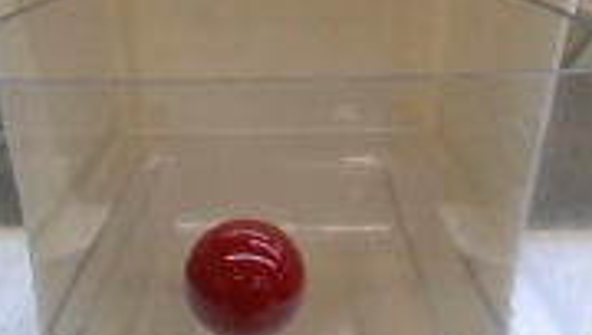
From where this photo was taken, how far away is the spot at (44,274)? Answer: 11.2 cm
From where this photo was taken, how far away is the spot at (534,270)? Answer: 11.4 cm
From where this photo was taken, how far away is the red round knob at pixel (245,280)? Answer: 9.6 cm
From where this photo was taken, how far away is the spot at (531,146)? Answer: 10.8 cm
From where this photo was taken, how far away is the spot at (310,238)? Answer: 10.7 cm
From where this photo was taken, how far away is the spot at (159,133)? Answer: 10.4 cm
